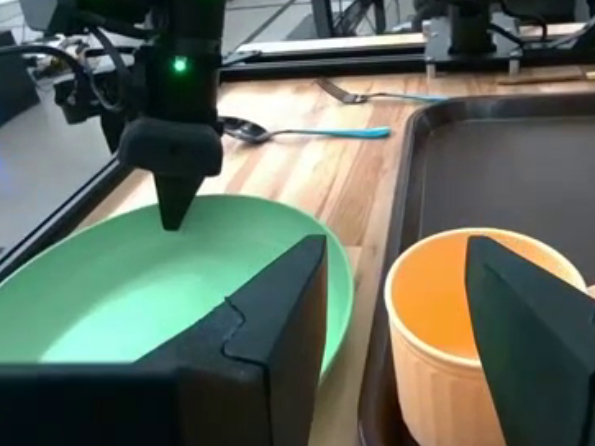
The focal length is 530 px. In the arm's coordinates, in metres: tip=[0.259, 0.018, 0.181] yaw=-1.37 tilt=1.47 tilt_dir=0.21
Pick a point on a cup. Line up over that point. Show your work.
Cup: pixel (438, 295)
Where the gripper would land: below the picture
Offset right in the picture ≈ 0.018 m
Offset up in the picture ≈ 0.124 m
Picture right, in the arm's axes = (cos(yaw), sin(yaw)) = (cos(-1.37), sin(-1.37)) = (0.199, -0.980)
Picture up, in the arm's axes = (-sin(yaw), cos(yaw)) = (0.980, 0.199)
Move = offset right × picture right + offset up × picture up = 0.018 × (0.199, -0.980) + 0.124 × (0.980, 0.199) = (0.125, 0.007) m
Target = tip + move = (0.259, 0.018) + (0.125, 0.007) = (0.384, 0.025) m
Distance to move = √(0.125² + 0.007²) = 0.125 m
Already lined up (within 0.02 m)? 0.125 ≥ 0.02, so no
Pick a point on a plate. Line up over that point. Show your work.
Plate: pixel (141, 323)
Where the gripper would land: below the picture
Offset right in the picture ≈ -0.182 m
Offset up in the picture ≈ 0.195 m
Picture right, in the arm's axes = (cos(yaw), sin(yaw)) = (cos(-1.37), sin(-1.37)) = (0.199, -0.980)
Picture up, in the arm's axes = (-sin(yaw), cos(yaw)) = (0.980, 0.199)
Move = offset right × picture right + offset up × picture up = -0.182 × (0.199, -0.980) + 0.195 × (0.980, 0.199) = (0.155, 0.217) m
Target = tip + move = (0.259, 0.018) + (0.155, 0.217) = (0.414, 0.235) m
Distance to move = √(0.155² + 0.217²) = 0.267 m
Already lined up (within 0.02 m)? 0.267 ≥ 0.02, so no
